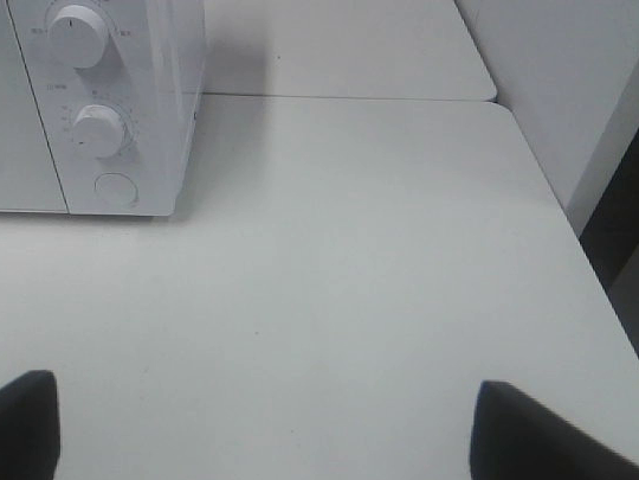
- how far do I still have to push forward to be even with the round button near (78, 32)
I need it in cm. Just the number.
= 32.2
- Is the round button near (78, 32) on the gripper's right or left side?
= left
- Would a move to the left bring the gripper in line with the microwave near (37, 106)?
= yes
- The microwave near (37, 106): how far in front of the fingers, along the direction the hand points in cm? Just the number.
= 36.8
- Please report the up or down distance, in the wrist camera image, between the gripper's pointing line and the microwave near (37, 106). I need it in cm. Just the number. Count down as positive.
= -2.2
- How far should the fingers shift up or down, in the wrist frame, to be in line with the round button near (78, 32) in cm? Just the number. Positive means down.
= -7.4
